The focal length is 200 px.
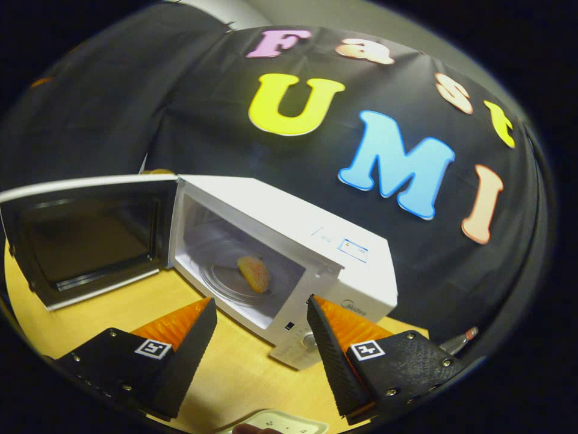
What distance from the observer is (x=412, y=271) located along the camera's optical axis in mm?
540

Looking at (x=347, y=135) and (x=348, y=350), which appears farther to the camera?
(x=347, y=135)

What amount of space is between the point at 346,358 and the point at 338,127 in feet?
2.10

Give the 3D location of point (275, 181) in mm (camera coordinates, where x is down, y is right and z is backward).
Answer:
(-136, -44, -634)

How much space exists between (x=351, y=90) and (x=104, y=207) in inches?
30.14

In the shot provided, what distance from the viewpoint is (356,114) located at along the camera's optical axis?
0.52 metres

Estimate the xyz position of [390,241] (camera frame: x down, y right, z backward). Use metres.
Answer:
(0.086, 0.329, -0.555)

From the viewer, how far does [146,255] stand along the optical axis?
31.6 cm

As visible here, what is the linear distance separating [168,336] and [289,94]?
75.7 cm

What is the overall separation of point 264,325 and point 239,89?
849mm

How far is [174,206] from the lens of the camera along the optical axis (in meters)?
0.33

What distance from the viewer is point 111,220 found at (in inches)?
8.58

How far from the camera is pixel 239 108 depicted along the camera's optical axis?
1.985 ft

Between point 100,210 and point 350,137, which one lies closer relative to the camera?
point 100,210

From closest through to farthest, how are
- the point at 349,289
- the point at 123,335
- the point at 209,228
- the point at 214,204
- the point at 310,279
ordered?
1. the point at 123,335
2. the point at 349,289
3. the point at 310,279
4. the point at 214,204
5. the point at 209,228

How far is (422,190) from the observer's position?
1.648 feet

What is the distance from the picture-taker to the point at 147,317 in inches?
8.95

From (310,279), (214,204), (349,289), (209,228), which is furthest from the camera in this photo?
(209,228)

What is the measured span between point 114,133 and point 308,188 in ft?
3.10

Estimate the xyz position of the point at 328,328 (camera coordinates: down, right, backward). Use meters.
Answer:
(0.074, 0.026, -0.095)

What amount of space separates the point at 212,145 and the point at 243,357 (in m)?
0.75

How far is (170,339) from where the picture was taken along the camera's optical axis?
0.218ft

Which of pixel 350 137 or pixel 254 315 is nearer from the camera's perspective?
pixel 254 315
